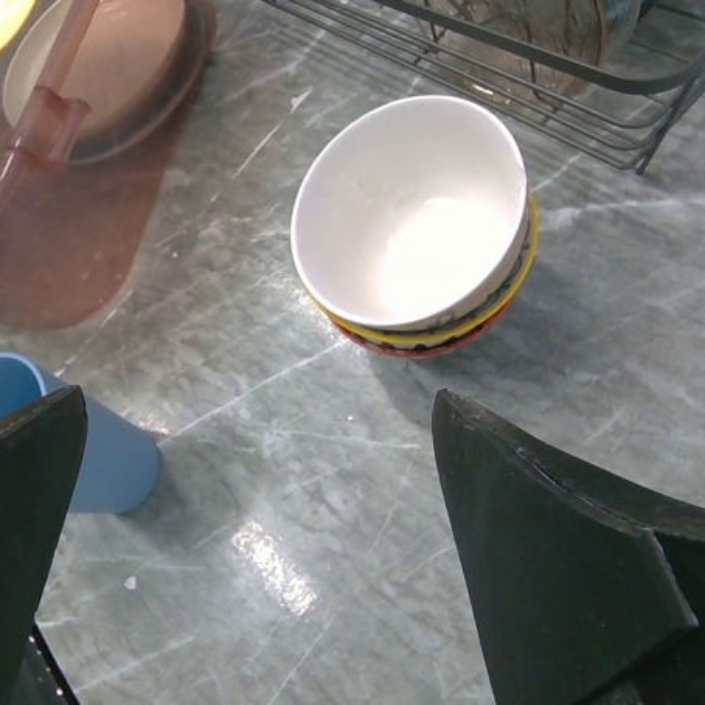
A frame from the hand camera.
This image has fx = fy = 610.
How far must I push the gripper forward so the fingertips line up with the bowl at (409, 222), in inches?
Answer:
Roughly 7.2 inches
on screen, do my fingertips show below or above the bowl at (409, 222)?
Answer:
Below
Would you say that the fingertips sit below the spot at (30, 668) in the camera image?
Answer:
No
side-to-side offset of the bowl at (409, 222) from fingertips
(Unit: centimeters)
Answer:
Right 7.7 centimeters
